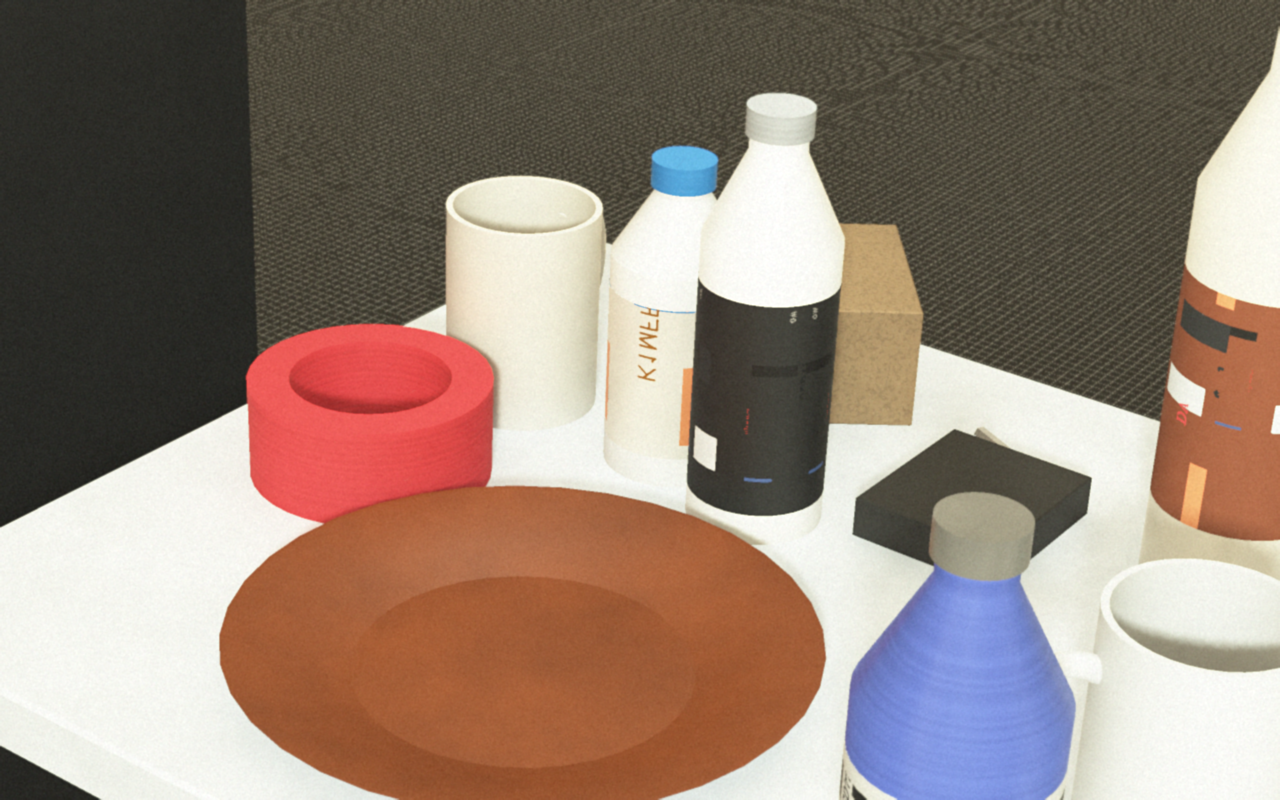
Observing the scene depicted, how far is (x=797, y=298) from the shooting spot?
104.9cm

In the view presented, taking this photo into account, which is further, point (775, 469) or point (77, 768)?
point (775, 469)

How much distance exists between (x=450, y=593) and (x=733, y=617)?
0.405ft

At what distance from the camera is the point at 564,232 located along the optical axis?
3.777 ft

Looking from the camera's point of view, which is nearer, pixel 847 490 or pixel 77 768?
pixel 77 768

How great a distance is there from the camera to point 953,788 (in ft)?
2.36

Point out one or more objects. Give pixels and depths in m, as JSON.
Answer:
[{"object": "mug", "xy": [528, 293], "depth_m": 1.159}]

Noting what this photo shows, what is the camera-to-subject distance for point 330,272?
9.587 ft

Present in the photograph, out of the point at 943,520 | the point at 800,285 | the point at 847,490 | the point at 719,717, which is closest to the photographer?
the point at 943,520

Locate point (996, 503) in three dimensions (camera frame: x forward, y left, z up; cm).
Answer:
(72.3, -10.6, -3.1)

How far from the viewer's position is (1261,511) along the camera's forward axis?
1.04 metres

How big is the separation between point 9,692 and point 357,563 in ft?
0.52

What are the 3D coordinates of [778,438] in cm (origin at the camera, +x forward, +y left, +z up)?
(107.8, -6.2, -1.7)

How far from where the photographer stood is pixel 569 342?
1180mm

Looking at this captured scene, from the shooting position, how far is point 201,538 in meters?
1.09

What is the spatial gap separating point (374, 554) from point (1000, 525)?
0.41 m

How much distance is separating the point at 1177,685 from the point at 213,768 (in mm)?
367

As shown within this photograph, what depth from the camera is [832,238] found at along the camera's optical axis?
1.05 m
